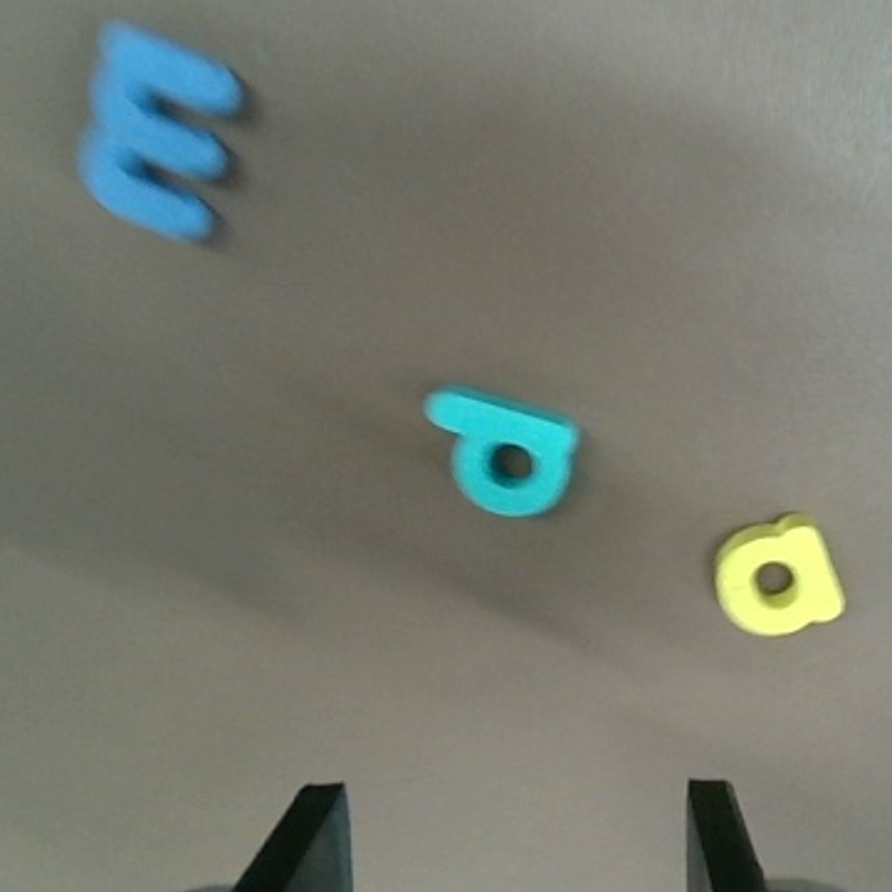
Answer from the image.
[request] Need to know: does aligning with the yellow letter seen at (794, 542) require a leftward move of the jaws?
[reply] no
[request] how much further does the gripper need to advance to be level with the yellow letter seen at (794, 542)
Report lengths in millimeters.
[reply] 52 mm
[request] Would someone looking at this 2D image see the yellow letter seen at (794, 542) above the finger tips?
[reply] yes
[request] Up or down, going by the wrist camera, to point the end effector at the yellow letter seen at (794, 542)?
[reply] up
